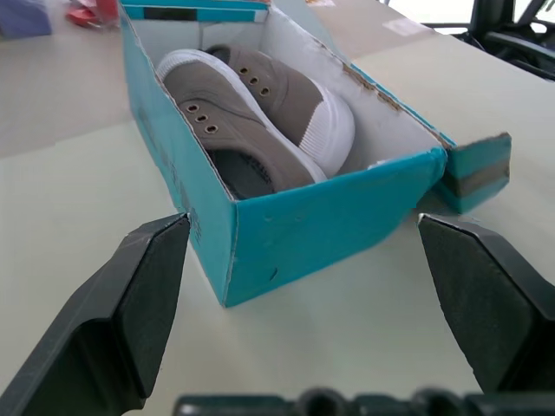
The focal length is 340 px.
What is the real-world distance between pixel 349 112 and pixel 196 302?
0.165m

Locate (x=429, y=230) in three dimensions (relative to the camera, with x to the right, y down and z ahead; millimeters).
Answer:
(43, 6, 97)

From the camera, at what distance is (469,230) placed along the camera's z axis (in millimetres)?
81

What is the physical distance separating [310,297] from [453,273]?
0.136 meters

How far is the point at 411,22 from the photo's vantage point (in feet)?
2.361

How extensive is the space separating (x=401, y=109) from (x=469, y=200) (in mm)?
84

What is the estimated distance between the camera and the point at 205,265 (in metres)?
0.204

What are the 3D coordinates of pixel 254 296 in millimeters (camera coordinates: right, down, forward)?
(-14, 53, 206)

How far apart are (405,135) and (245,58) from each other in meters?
0.143

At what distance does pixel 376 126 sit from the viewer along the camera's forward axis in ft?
0.784

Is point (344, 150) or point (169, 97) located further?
point (344, 150)

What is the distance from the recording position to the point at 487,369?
0.072 m

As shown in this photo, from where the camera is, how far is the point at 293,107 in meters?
0.250

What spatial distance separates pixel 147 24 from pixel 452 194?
0.855ft

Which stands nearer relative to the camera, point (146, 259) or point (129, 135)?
point (146, 259)

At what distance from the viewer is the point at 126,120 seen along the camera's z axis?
299mm

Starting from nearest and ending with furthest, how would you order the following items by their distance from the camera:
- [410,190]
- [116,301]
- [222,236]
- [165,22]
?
[116,301], [222,236], [410,190], [165,22]

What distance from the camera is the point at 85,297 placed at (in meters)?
0.062

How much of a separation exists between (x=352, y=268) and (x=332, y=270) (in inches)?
0.59

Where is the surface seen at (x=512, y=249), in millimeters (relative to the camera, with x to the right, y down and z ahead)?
(51, 9, 74)

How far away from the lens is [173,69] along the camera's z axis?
24.1 cm

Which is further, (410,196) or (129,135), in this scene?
(129,135)

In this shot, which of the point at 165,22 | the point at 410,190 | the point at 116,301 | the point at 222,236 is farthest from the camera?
the point at 165,22
